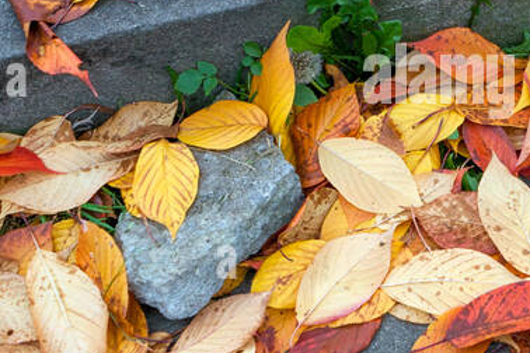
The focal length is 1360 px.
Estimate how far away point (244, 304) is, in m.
0.76
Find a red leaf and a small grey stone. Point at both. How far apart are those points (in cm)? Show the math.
Red leaf: pixel (515, 311), depth ~ 73.0 cm
Small grey stone: pixel (211, 227), depth ~ 76.4 cm
Difference in the image plane ~ 17.5 cm
Depth difference = 76.4 - 73.0 = 3.4 cm
Straight-line distance = sqrt(difference in the image plane**2 + depth difference**2) = sqrt(17.5**2 + 3.4**2) = 17.8 cm
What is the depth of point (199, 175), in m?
0.79
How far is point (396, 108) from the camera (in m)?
0.82
